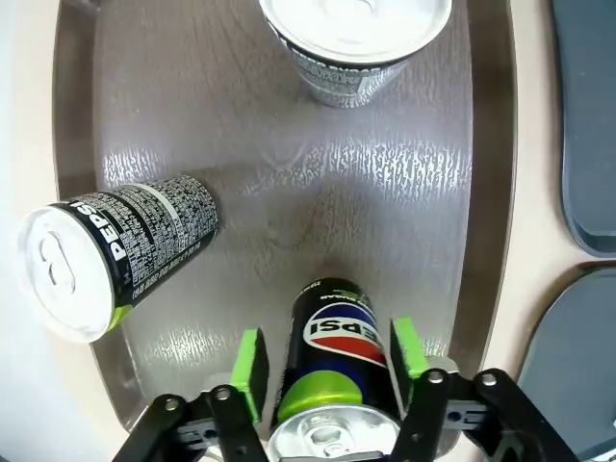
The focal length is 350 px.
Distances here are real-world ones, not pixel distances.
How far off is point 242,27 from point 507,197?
0.182 meters

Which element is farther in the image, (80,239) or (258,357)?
(258,357)

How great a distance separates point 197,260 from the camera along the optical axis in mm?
219

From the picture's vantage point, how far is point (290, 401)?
11.1 centimetres

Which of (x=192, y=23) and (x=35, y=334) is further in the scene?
(x=35, y=334)

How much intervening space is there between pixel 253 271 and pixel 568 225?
220 mm

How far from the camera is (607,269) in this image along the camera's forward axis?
0.211 m

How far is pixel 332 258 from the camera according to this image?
0.214 metres

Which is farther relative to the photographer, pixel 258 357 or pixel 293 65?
pixel 293 65

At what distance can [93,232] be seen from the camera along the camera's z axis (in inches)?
3.79

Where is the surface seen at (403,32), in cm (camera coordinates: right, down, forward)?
(2.2, -5.3, 7.2)

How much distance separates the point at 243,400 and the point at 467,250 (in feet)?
0.561

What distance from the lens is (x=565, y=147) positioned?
18.4cm

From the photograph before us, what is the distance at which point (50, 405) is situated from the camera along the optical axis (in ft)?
0.959

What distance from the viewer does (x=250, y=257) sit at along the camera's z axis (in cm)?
21.7

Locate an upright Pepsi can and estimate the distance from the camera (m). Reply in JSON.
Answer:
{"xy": [332, 370], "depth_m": 0.119}

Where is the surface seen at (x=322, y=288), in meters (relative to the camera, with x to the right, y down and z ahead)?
(0.005, 0.023, 0.202)

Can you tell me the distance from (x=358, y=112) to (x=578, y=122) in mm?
157
